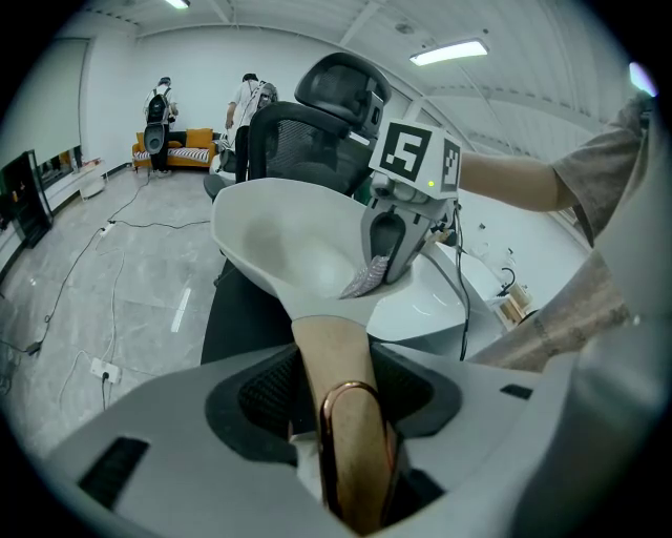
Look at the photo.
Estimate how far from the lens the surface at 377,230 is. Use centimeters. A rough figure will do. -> 22 cm
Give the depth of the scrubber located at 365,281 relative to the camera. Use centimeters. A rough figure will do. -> 20 cm
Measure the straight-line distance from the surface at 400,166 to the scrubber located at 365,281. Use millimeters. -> 138 mm
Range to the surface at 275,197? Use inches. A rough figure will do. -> 11 in
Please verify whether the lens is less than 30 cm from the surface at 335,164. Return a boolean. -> false
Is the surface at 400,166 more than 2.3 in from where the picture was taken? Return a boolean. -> true
